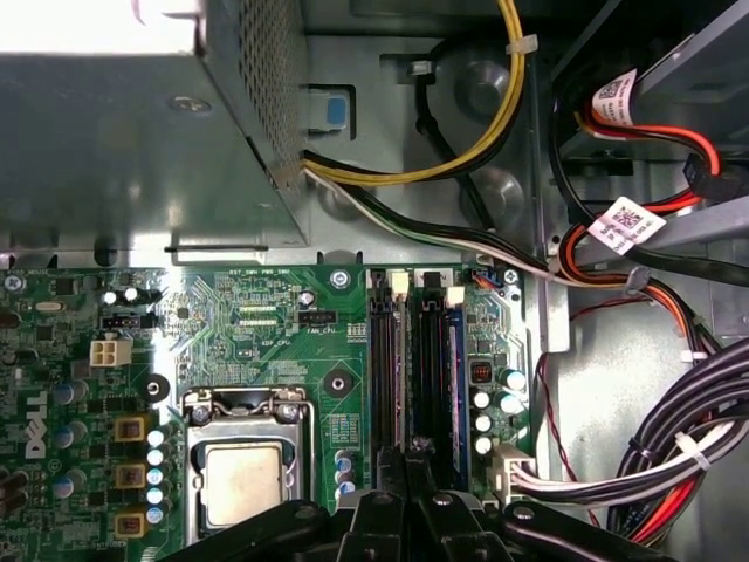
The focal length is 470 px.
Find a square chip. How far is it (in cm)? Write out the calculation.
Location: (129, 474)
Edges: (115, 475), (145, 475)
Apparent span = 145 − 115 = 30 px
Actual span ≈ 1.2 cm
Distance = focal length × actual span ÷ apparent span = 470 × 1.2 ÷ 30 = 18.8 cm
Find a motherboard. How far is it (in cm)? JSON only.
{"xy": [178, 401], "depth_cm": 18.8}
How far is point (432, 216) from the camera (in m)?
0.210
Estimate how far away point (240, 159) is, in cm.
9.1
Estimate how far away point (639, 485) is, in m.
0.145
